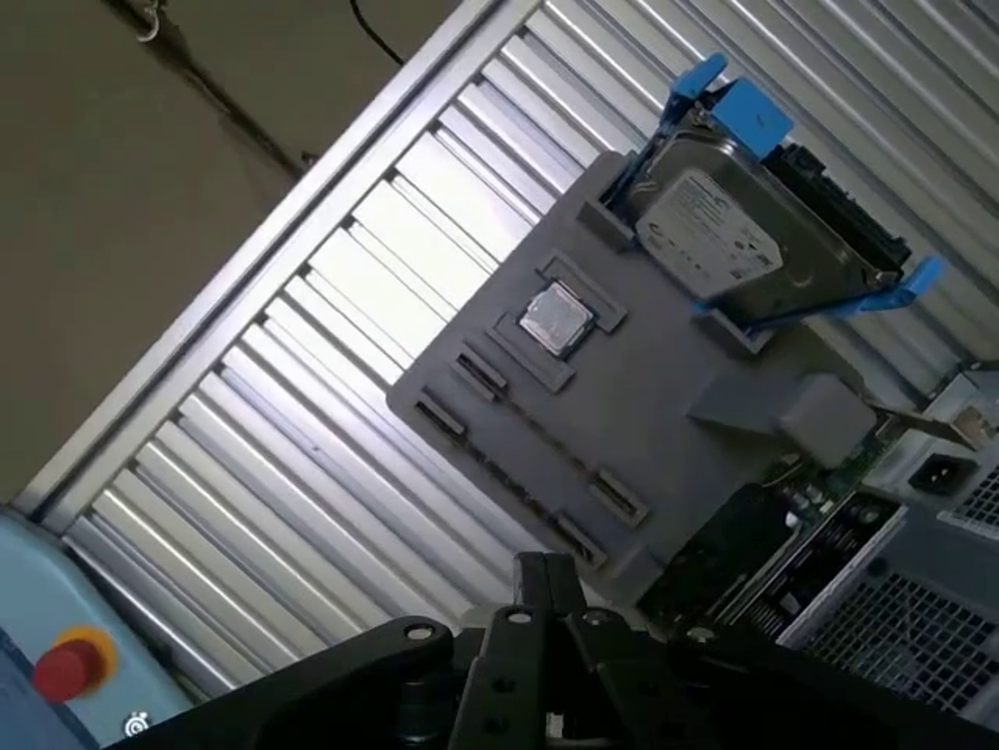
**Question:** distance camera the square processor
No need to be exact.
**Answer:** 14 inches.

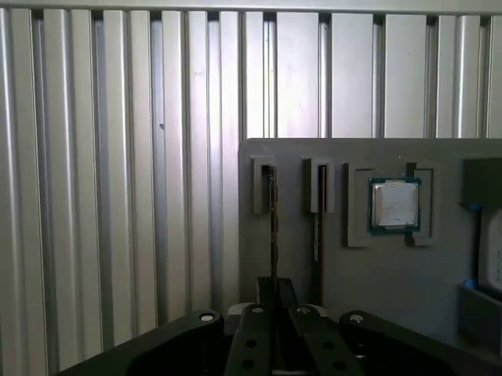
**Question:** distance camera the grey parts tray
No need to be exact.
**Answer:** 9 inches.

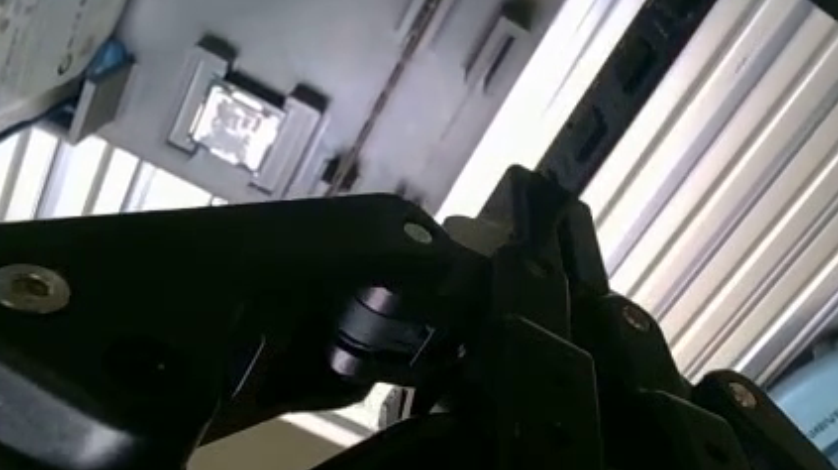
**Question:** distance camera the square silver processor near (238,127)
No need to be exact.
**Answer:** 15 inches.

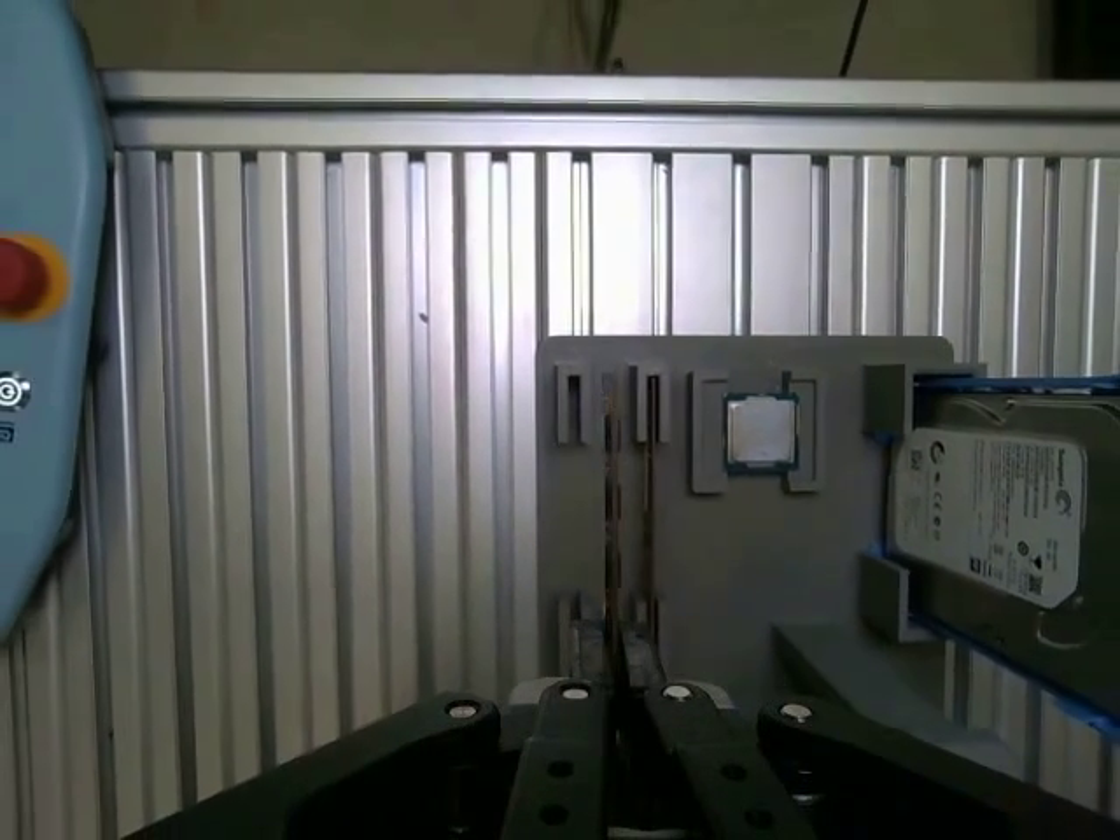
**Question:** distance camera the square silver processor
No need to be exact.
**Answer:** 13 inches.

